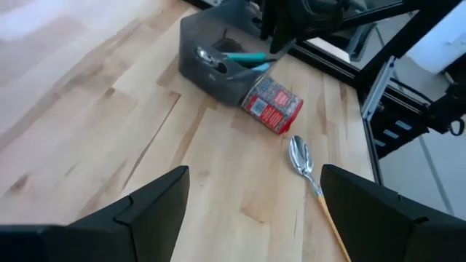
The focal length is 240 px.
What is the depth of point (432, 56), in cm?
353.4
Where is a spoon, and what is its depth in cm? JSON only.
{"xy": [298, 150], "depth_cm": 36.7}
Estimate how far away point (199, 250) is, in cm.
24.3
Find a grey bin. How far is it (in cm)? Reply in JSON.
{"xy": [220, 30], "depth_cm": 47.4}
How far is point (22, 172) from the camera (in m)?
0.225
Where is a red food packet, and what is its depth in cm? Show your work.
Position in the image: (272, 104)
Opposite edges: (251, 89), (294, 119)
Apparent size = sqrt((294 - 251)^2 + (119 - 89)^2) = 52 px
Physical size ≈ 8.2 cm
Depth = focal length * physical size / apparent size = 240 * 8.2 / 52 = 37.8 cm
